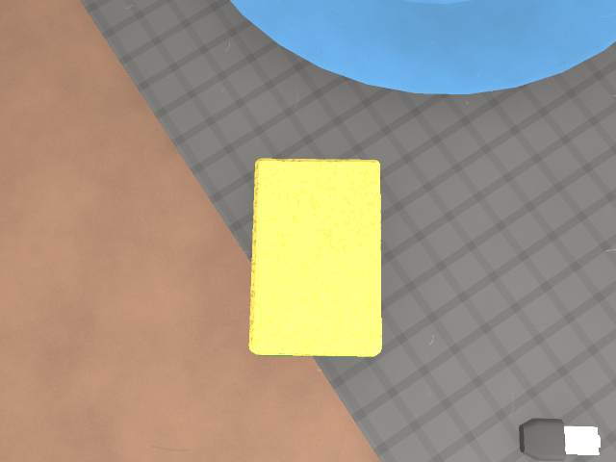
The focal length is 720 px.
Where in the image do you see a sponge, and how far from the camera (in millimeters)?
(316,258), 313 millimeters

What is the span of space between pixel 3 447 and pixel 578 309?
270 mm

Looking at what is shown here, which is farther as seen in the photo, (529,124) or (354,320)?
(529,124)

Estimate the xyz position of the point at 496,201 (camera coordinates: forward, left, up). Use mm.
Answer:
(344, -90, 14)

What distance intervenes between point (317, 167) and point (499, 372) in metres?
0.124

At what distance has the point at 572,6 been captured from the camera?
35.3 centimetres

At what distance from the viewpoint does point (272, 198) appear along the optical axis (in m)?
0.319

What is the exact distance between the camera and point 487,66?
1.121ft

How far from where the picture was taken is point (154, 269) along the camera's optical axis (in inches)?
13.42

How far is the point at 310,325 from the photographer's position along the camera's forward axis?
1.004ft

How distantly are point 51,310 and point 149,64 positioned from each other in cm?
13.1

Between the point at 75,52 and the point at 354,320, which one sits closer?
the point at 354,320

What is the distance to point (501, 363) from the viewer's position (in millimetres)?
327

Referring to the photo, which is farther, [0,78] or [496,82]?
[0,78]

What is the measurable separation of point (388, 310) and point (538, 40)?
5.88 inches

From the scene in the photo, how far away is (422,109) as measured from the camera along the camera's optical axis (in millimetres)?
355

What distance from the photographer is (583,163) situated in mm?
348

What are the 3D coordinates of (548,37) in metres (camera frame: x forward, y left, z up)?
(0.347, -0.116, 0.094)
